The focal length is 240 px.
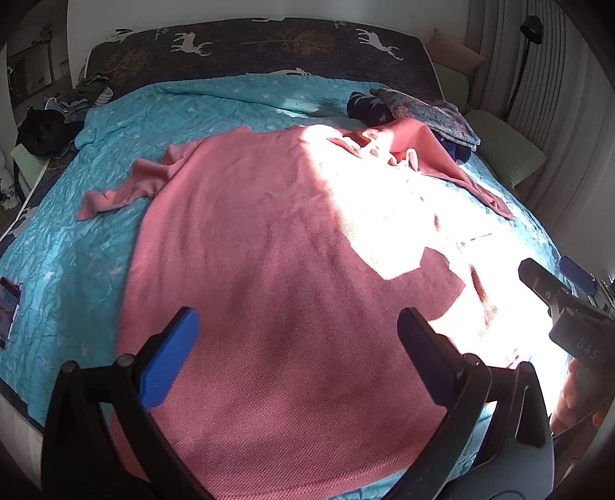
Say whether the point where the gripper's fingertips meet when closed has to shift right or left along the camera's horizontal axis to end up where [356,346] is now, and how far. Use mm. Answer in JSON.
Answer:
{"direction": "right", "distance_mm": 43}

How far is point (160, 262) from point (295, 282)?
0.135 meters

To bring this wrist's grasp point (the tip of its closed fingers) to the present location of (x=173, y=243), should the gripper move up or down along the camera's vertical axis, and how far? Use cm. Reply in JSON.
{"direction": "up", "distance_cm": 3.6}

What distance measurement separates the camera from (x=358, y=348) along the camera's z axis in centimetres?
16.0

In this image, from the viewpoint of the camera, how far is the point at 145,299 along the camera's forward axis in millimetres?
175

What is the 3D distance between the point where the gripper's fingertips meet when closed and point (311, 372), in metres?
0.057

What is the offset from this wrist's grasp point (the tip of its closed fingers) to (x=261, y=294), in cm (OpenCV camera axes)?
(-3.0, 0.6, 5.9)

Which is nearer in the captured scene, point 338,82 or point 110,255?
point 110,255

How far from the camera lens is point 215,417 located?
11.7cm

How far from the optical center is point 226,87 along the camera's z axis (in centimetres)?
71.1

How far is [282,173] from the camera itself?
32.5 centimetres

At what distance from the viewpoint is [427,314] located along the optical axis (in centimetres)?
18.2

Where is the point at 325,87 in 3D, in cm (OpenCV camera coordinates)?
(10.3, -61.4, 76.9)

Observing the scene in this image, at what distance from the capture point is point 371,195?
0.291 meters

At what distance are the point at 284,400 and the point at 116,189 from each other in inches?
22.11

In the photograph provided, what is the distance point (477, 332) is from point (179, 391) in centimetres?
25.8

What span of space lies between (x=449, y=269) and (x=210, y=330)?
0.240m

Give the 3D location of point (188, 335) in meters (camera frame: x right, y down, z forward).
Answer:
(-0.049, 0.040, 0.091)

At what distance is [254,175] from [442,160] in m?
0.350

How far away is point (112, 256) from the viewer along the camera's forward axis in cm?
22.5

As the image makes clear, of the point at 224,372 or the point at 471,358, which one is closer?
the point at 471,358

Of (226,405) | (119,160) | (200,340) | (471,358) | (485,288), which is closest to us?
(471,358)

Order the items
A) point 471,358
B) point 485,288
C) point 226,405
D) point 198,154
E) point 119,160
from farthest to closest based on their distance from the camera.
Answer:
point 119,160, point 198,154, point 485,288, point 226,405, point 471,358

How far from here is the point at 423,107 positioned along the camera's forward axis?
402mm

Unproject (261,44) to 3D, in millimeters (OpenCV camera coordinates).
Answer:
(-175, -921, 785)

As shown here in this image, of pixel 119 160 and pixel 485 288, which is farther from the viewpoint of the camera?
pixel 119 160

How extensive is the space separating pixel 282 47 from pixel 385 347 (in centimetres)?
117.6
